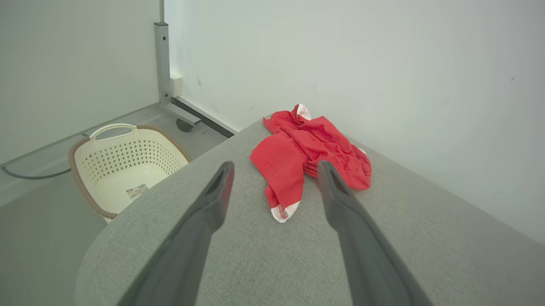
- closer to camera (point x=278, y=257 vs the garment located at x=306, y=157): point x=278, y=257
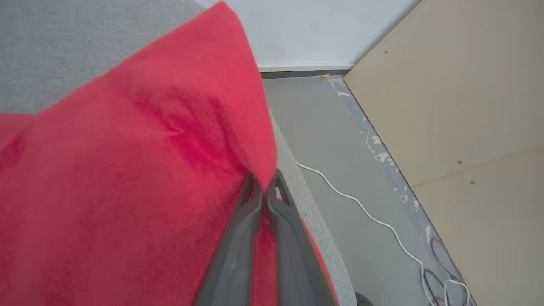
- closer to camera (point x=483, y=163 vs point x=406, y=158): point x=483, y=163
